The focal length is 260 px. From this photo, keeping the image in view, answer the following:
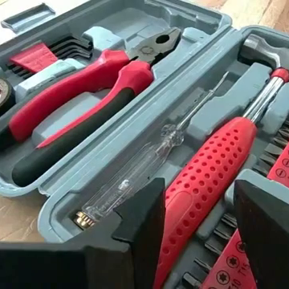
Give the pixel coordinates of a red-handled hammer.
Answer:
(237, 136)

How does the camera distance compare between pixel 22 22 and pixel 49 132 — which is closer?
pixel 49 132

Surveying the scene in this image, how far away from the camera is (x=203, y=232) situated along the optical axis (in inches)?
4.60

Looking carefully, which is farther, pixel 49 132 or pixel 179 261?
pixel 49 132

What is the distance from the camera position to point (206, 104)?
15.9 centimetres

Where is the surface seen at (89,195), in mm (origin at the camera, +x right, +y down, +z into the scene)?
(-25, 24, 125)

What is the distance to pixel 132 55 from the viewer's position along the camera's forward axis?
7.52 inches

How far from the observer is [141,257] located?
6.8 cm

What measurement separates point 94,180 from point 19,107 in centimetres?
7.5

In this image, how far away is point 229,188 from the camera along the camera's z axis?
12.6 cm

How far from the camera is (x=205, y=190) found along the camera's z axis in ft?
0.401

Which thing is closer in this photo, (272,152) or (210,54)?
(272,152)

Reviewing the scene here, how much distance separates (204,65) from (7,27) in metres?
0.154

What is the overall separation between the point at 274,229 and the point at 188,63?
0.137m

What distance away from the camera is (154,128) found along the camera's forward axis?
14.6 cm

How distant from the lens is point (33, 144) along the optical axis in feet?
0.536

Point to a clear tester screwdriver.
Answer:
[141,163]

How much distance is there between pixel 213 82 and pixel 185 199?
3.90 inches

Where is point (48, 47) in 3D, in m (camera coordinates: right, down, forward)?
(-0.075, -0.076, 0.215)
